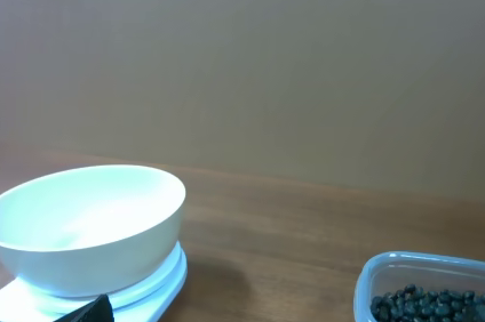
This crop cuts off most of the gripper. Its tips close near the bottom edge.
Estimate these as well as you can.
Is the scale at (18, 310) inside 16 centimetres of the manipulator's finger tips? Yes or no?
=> no
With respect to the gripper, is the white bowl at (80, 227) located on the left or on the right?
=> left
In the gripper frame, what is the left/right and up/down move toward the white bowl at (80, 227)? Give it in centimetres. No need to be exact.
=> left 23 centimetres and down 13 centimetres
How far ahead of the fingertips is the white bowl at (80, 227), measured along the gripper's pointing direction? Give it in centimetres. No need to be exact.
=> about 27 centimetres
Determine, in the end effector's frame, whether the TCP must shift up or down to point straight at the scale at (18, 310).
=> down
